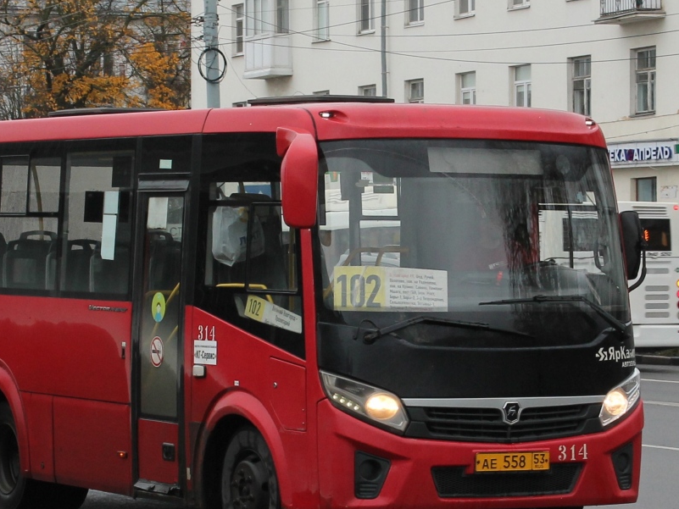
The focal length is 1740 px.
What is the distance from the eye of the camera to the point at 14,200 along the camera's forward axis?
12113mm

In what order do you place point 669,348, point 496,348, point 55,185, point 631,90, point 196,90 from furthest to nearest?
point 196,90 > point 631,90 > point 669,348 > point 55,185 > point 496,348

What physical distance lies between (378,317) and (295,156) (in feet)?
3.19

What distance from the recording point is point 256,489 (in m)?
9.76

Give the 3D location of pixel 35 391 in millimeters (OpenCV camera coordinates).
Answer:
(-2060, 930, 11717)

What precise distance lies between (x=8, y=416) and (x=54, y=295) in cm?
113

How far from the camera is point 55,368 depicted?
11.5 m

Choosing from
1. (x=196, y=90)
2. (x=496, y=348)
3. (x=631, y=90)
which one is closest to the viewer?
(x=496, y=348)

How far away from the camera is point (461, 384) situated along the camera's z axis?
929cm

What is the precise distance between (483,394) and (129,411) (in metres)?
2.52

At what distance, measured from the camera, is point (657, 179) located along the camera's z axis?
4307cm

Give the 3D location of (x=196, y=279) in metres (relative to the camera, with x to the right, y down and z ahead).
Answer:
(-0.84, 0.14, 10.26)

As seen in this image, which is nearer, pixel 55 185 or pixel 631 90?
pixel 55 185

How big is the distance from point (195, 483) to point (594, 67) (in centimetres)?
3538

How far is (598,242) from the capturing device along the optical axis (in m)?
9.91

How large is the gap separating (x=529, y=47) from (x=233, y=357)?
1470 inches

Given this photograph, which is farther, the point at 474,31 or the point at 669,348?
the point at 474,31

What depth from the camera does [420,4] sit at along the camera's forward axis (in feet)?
165

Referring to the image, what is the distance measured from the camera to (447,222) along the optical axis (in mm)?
9479

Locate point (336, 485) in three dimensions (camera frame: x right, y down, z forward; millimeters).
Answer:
(-13, 1218, 9169)

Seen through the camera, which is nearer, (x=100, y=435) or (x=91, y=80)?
(x=100, y=435)

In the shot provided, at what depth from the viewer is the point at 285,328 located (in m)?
9.56

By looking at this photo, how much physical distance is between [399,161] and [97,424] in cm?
288
